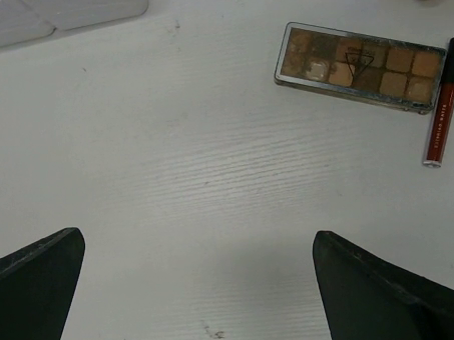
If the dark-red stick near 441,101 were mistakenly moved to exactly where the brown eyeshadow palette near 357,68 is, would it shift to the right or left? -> left
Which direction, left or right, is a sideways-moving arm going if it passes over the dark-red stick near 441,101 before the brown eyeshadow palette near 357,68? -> left
